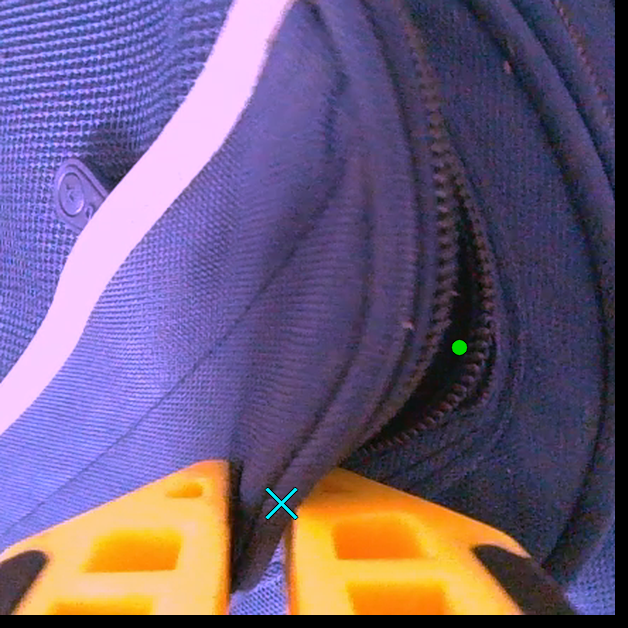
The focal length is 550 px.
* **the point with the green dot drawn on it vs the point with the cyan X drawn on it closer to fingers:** The point with the cyan X drawn on it
